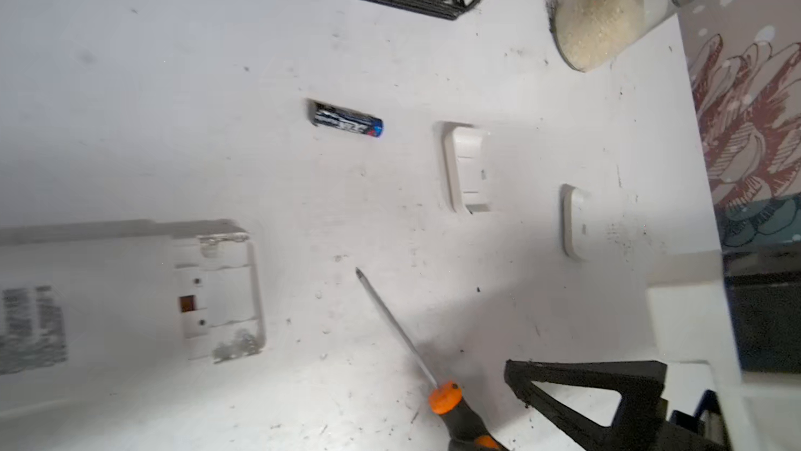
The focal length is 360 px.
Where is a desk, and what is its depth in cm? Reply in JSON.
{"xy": [125, 65], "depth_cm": 15.6}
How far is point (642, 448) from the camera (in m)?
0.188
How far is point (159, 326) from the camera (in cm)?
13.7
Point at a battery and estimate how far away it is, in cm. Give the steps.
Pixel: (345, 120)
Opposite edges: (307, 111), (383, 130)
Span in the image = sqrt((383 - 307)^2 + (130 - 111)^2) = 78 px
Actual span ≈ 4.4 cm
Distance = focal length * actual span / span in the image = 360 * 4.4 / 78 = 20.3 cm
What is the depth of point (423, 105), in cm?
23.8
